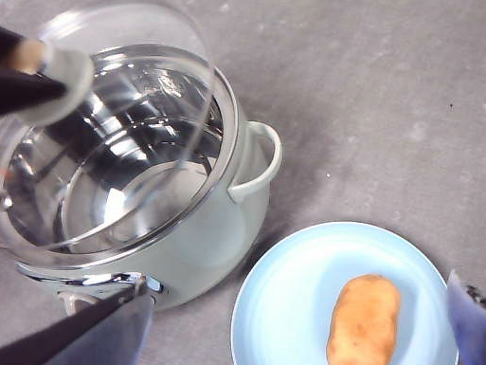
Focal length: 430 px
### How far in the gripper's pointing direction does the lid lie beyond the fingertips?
Around 0.329 m

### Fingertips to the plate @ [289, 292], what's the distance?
Around 0.288 m

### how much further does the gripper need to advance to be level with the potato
Around 0.160 m

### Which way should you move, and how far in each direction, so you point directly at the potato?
Right 0.047 m, then down 0.150 m

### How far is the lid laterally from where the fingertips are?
Left 0.226 m

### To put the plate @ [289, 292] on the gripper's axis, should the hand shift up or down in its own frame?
Down

